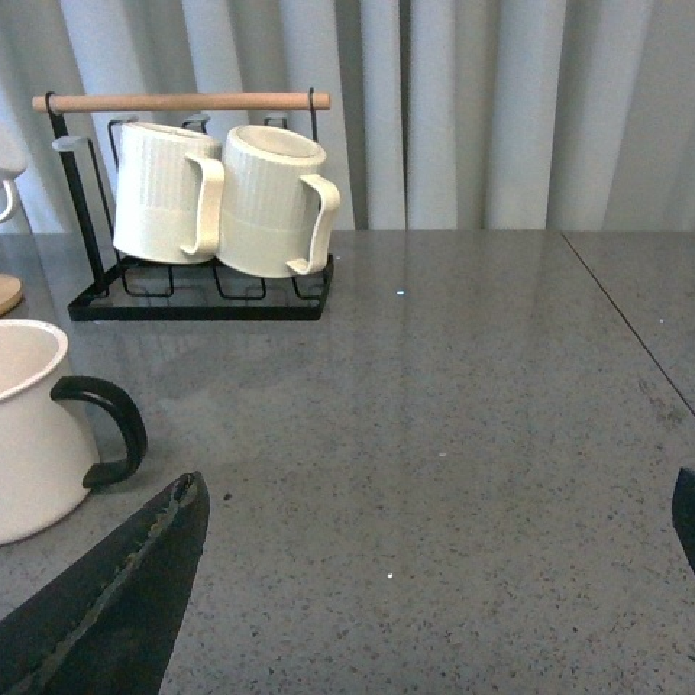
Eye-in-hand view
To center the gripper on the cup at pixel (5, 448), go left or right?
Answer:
Left.
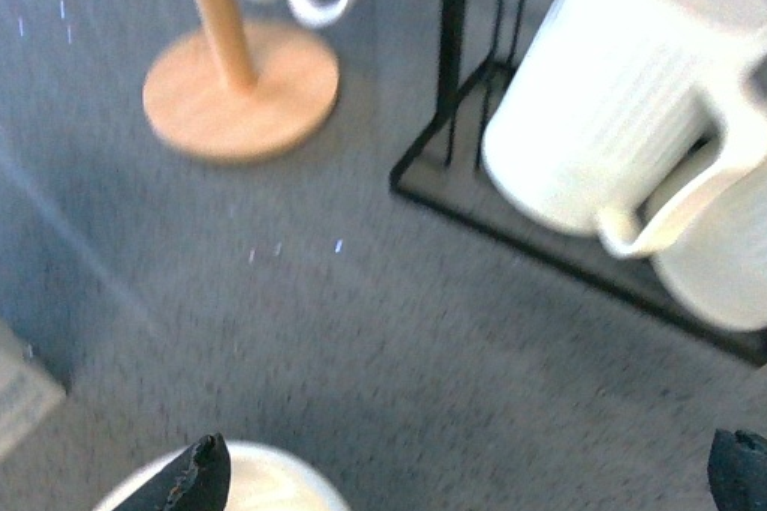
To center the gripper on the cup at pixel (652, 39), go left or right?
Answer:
Right.
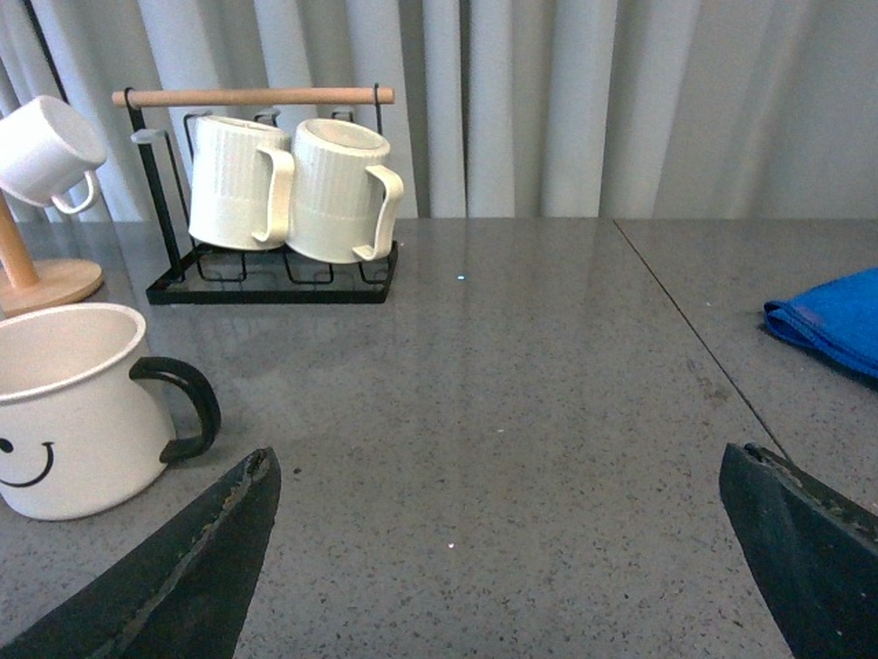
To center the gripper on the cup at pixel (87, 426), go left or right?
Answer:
Left.
